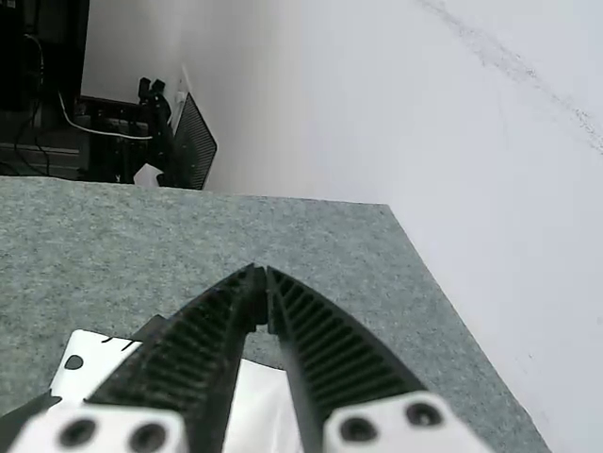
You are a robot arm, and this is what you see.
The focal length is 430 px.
Tell me which of the spot at (291,84) and the white shirt @ (93,364) is more distant from the lens.
A) the spot at (291,84)
B) the white shirt @ (93,364)
Answer:
A)
the depth at the spot at (220,14)?
A) 12.1 cm
B) 24.5 cm
C) 100.5 cm
D) 49.6 cm
Answer:
C)
Please tell me the depth of the spot at (282,118) as seen from the camera.
A) 80.9 cm
B) 179.7 cm
C) 120.6 cm
D) 54.2 cm
Answer:
A)
What's the z-distance of the spot at (394,302) from the camera?
A) 75.8 cm
B) 14.8 cm
C) 25.5 cm
D) 44.0 cm
Answer:
D)
distance from camera to the spot at (154,24)?
A) 222.7 cm
B) 118.3 cm
Answer:
B)
What is the distance between the camera and the spot at (162,230)?
A) 40.3 cm
B) 72.9 cm
Answer:
A)
Give me the range from the camera to the spot at (523,359).
A) 40.1 cm
B) 7.6 cm
C) 23.1 cm
D) 13.3 cm
Answer:
A)
